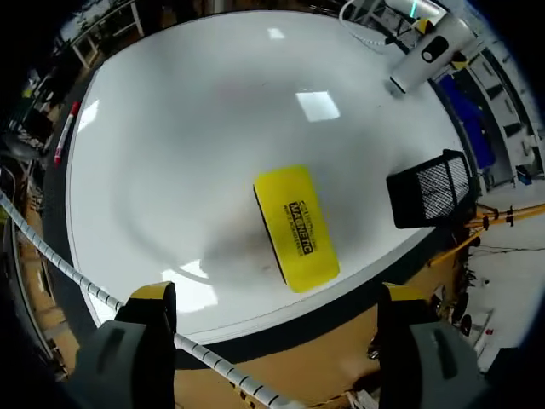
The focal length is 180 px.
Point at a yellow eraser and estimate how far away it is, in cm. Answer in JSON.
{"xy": [284, 191], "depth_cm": 15.1}
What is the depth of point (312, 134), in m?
0.192
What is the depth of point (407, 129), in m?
0.226
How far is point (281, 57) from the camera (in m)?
0.204
